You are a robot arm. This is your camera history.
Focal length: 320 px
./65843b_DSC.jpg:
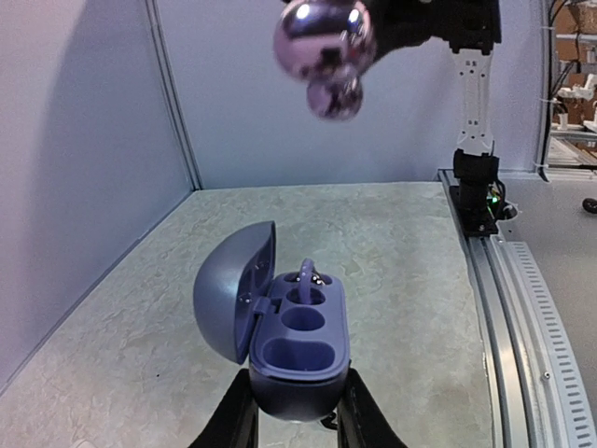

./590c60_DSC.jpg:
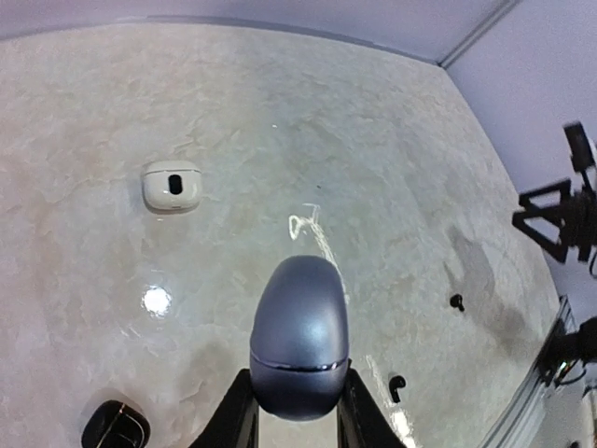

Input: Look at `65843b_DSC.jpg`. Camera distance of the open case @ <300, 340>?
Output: 81 mm
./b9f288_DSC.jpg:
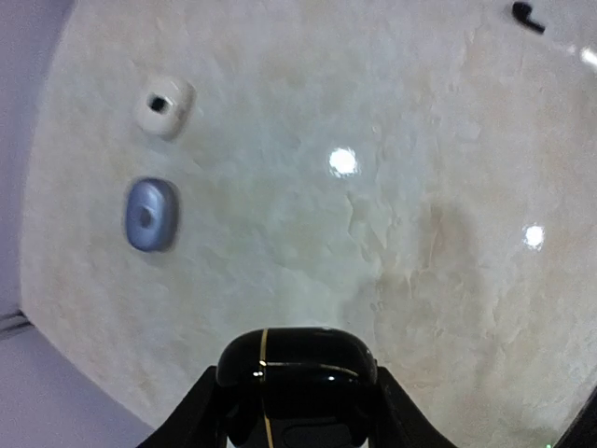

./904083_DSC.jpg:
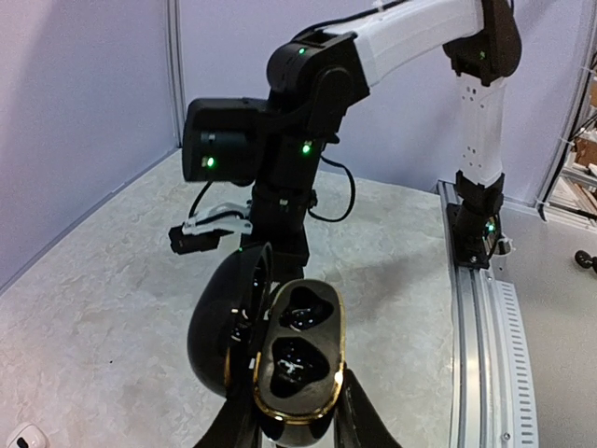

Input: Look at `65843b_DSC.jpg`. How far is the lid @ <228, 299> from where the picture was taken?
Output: 73 mm
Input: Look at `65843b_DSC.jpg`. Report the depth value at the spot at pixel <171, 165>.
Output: 884 mm
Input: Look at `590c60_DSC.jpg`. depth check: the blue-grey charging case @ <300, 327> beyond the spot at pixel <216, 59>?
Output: no
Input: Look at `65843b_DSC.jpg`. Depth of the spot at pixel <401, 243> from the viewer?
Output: 546 mm
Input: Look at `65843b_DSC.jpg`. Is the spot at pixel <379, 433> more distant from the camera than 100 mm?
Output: no
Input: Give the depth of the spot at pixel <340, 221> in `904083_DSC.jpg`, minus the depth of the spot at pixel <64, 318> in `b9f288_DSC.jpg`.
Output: 261 mm
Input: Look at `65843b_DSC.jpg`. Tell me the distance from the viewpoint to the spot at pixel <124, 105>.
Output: 693 mm
